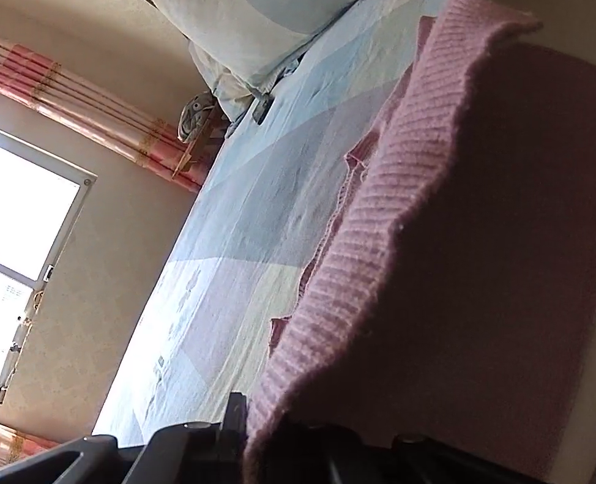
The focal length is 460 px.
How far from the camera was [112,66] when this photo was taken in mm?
2316

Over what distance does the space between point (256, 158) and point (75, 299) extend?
6.041ft

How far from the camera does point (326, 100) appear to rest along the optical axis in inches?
26.81

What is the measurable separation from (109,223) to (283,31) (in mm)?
1789

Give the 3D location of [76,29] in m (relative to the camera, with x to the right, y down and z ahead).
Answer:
(-1.191, -1.234, 2.145)

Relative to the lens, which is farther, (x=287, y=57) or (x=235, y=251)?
(x=287, y=57)

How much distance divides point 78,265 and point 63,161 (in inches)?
23.40

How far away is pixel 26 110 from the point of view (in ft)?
7.221

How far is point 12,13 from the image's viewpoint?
2075mm

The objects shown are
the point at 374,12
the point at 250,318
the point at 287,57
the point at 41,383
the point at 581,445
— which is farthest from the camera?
the point at 41,383

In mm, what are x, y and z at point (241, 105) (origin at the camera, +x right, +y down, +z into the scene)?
(-180, -457, 1471)

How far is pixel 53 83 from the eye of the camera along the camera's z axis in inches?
83.79

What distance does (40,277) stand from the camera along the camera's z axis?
88.60 inches

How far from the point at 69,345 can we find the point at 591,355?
258.3cm

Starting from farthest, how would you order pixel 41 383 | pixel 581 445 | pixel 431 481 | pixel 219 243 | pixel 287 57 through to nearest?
pixel 41 383, pixel 287 57, pixel 219 243, pixel 581 445, pixel 431 481

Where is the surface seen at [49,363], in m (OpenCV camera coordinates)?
(-1.386, 0.653, 2.220)

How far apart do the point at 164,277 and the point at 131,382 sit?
1.447 ft

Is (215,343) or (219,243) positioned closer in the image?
(215,343)

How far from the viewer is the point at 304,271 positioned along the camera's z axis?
451 mm

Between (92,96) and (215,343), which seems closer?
(215,343)

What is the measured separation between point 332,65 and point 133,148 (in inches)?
71.40

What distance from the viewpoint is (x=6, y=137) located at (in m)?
2.183

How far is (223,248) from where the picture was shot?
0.811m
